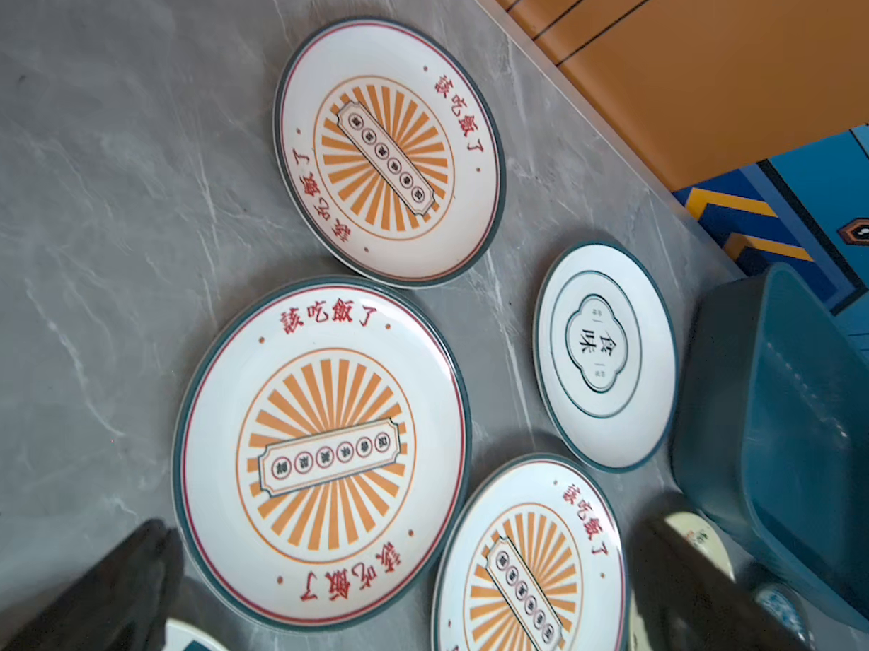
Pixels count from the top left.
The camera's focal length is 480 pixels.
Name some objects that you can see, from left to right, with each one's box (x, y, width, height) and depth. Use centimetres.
white plate: [173, 278, 296, 350]; 28.3 cm
white plate: [273, 18, 232, 269]; 33.7 cm
white plate: [534, 242, 144, 229]; 41.5 cm

